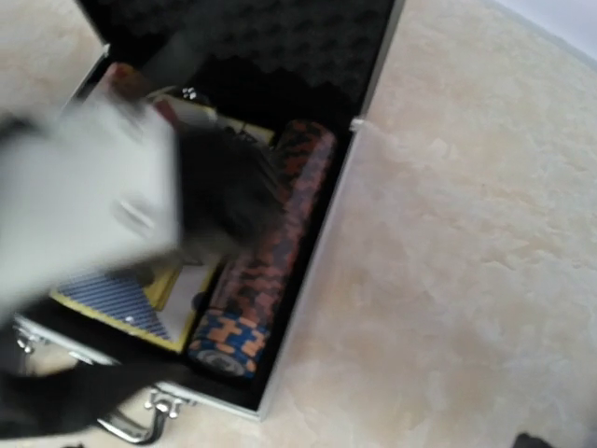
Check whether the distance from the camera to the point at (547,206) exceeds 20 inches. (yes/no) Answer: no
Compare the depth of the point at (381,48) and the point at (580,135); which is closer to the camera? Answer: the point at (381,48)
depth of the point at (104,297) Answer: 10.7 inches
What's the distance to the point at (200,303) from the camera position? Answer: 10.8 inches
